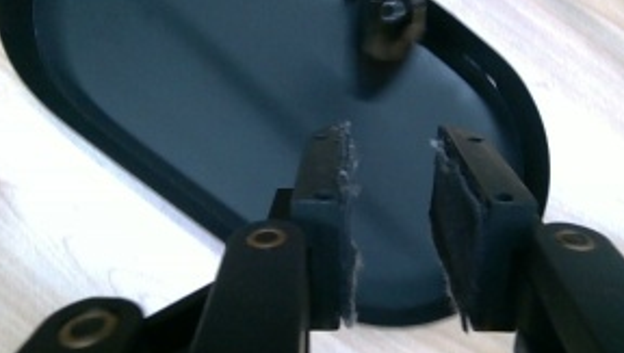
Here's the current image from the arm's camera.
Question: How far does the camera sit from the point at (616, 176), in mm? Return JSON.
Answer: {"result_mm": 250}

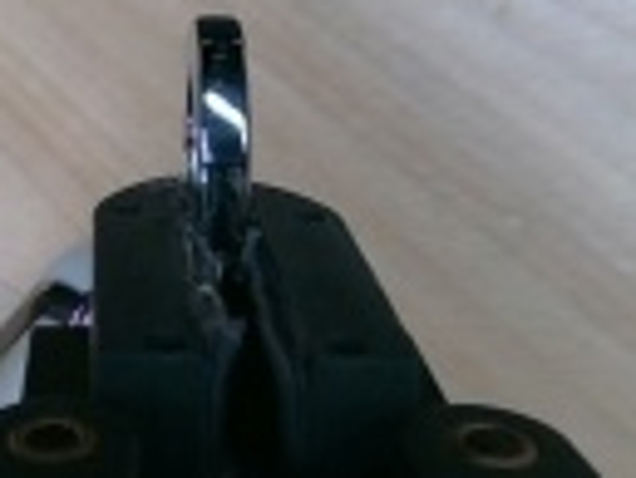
Question: How far does the camera sit from the point at (372, 426), in mm? Return JSON.
Answer: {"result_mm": 78}

